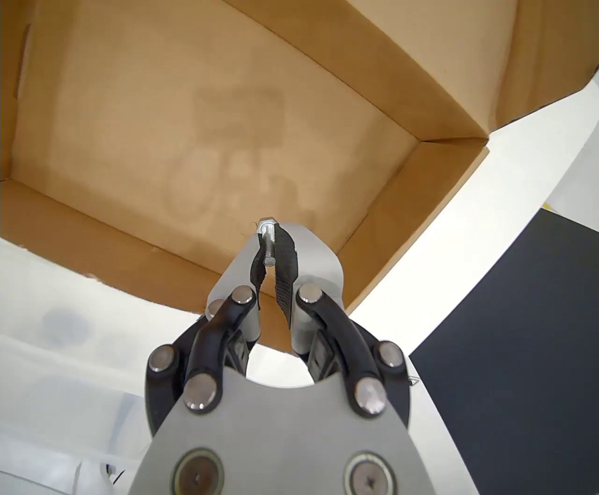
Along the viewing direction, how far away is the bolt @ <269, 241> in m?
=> 0.131 meters.
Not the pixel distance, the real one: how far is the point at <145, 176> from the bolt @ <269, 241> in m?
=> 0.136 meters.
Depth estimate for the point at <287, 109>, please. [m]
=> 0.171 meters.
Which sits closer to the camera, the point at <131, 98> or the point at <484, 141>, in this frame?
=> The point at <484, 141>.
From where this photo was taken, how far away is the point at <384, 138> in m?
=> 0.180 meters.
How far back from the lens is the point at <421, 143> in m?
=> 0.179 meters.
